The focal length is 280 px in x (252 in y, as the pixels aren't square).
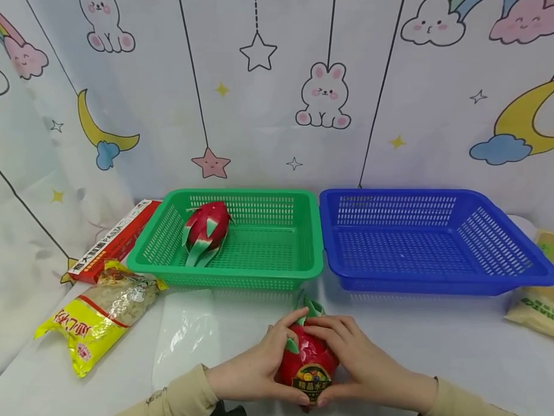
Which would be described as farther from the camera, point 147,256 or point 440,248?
point 440,248

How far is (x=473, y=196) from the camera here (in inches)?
24.84

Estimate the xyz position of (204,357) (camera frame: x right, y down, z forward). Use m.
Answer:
(-0.116, 0.267, 0.441)

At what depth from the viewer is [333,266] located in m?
0.476

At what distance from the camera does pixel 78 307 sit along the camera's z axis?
0.454 metres

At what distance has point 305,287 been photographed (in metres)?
0.555

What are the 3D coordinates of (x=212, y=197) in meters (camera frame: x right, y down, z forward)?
(-0.158, -0.029, 0.678)

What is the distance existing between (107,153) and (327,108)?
534 mm

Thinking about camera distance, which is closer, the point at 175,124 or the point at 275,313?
the point at 275,313

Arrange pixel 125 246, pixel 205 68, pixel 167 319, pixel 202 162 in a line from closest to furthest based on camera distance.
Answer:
pixel 167 319, pixel 205 68, pixel 125 246, pixel 202 162

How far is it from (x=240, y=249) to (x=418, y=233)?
41.2 cm

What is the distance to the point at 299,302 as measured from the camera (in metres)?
0.506

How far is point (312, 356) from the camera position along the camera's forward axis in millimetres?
368

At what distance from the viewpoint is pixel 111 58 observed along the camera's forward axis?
551 millimetres

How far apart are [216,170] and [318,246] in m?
0.364

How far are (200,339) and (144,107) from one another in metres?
0.552

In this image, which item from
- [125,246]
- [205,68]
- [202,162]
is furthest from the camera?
[202,162]

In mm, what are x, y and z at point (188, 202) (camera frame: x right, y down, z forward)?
(-215, -15, 668)

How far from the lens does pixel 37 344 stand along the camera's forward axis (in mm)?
456

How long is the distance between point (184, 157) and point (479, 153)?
0.671 meters

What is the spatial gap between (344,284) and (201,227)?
314 millimetres

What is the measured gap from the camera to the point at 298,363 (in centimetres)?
35.7

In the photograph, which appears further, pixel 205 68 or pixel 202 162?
pixel 202 162
